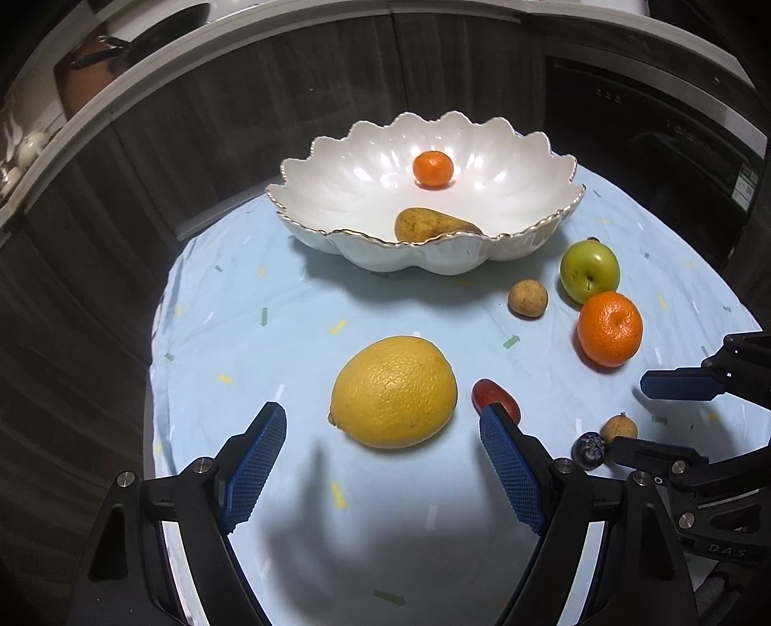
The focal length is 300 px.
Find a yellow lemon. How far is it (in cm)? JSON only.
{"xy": [394, 394], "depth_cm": 12.2}
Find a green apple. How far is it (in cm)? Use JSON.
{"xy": [590, 270], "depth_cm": 16.1}
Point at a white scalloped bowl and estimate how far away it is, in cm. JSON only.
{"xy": [341, 199], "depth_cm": 29.4}
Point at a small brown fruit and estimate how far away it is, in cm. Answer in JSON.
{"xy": [528, 296], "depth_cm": 17.6}
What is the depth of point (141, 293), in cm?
57.2
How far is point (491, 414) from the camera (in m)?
0.10
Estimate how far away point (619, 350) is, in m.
0.13
